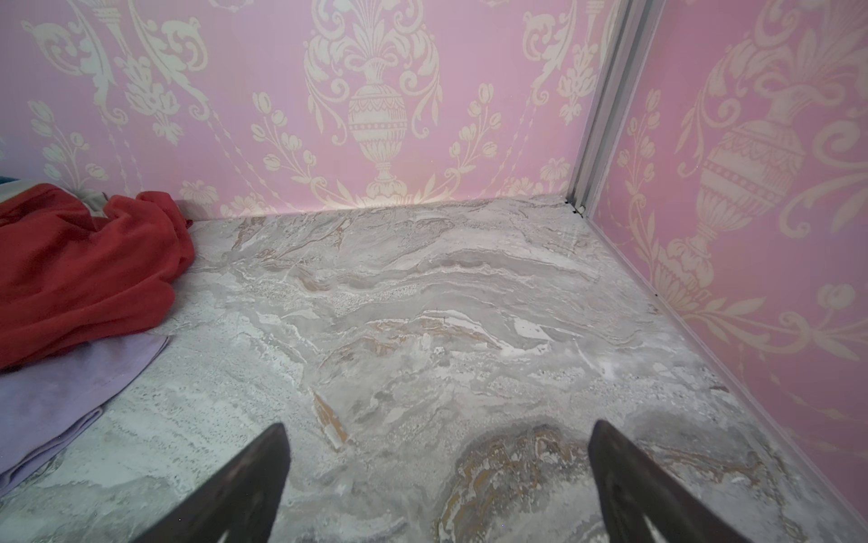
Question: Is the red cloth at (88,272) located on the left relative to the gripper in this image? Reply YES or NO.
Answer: YES

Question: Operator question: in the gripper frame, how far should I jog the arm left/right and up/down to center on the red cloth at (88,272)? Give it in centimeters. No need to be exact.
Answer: It's 30 cm to the left and 4 cm down in the gripper's frame.

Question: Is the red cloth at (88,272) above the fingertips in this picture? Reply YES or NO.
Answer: YES.

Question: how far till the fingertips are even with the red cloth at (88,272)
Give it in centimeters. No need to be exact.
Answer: Looks like 17 cm.

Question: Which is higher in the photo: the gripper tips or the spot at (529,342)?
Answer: In the photo, the spot at (529,342) appears higher than the gripper tips.

